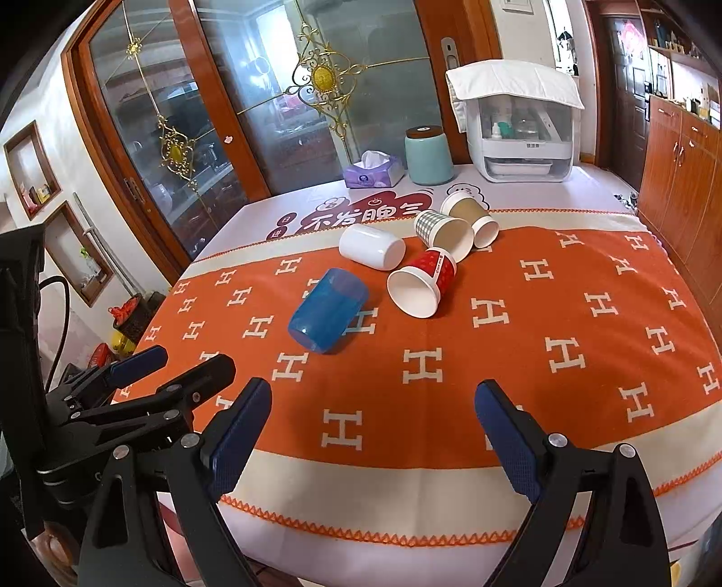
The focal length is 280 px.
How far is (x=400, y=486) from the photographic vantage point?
0.753 ft

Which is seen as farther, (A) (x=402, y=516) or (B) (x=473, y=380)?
(B) (x=473, y=380)

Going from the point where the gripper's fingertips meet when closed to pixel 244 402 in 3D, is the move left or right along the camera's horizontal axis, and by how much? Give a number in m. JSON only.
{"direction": "left", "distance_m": 0.049}

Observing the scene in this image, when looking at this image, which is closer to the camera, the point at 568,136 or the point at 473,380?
the point at 473,380

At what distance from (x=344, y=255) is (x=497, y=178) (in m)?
0.430

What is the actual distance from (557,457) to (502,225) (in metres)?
0.479

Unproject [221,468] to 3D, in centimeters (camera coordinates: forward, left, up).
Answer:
(6.6, 4.7, -4.9)

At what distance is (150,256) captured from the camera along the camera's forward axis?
1.104 metres

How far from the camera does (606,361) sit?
24.1 cm

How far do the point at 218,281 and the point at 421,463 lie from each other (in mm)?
566

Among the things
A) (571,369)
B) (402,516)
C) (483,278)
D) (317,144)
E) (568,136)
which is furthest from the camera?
(317,144)

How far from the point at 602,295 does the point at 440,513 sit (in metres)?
0.359

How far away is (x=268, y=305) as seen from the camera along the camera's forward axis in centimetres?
45.9

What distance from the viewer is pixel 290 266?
0.524 metres

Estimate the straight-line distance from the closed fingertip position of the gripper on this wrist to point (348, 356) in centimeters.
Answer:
22.4

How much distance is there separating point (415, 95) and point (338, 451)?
841 millimetres

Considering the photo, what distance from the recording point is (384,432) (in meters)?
0.272

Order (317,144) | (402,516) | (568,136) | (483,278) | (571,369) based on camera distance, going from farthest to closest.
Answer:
(317,144)
(568,136)
(483,278)
(571,369)
(402,516)

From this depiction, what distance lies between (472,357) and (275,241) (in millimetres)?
514

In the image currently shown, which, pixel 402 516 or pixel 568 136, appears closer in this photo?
pixel 402 516

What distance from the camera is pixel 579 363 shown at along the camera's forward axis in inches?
10.04

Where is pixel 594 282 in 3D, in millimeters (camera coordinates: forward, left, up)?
(319, -336, 42)

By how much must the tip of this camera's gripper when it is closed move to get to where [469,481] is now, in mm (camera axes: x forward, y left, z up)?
(86, -92, -127)

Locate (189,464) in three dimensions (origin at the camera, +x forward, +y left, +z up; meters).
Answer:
(0.058, 0.054, -0.045)

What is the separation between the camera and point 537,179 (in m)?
0.541

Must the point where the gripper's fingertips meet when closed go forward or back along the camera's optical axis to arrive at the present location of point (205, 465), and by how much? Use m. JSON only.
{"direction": "back", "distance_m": 0.066}

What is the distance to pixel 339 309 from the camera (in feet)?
1.150
